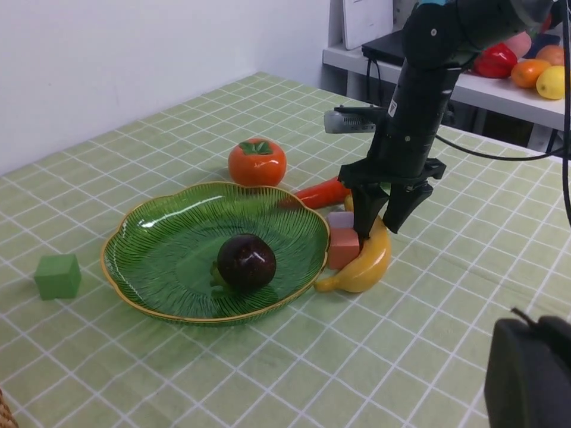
Guess how far the spot at 332,250 is from the lens. Answer in centimetres.

56.5 cm

How far is the spot at 72,406 from the spot at 0,94 (centimetres)?

43.2 cm

What distance separates the spot at 237,194 from the spot at 196,197 (centimetres)?

4.8 cm

The spot at 237,194 is how far from the camera (centimetres)?

65.7 cm

The spot at 182,57 — depth (centimetres)?

88.0 cm

Work out how far the spot at 0,94 is from the camera's viewpoint. Answer in centimetres.

69.7 cm

Quick sanity check: the spot at 196,197 more than 50 cm out from the camera? Yes or no?

Yes

the spot at 72,406 further than 22 cm from cam
Yes or no?

Yes

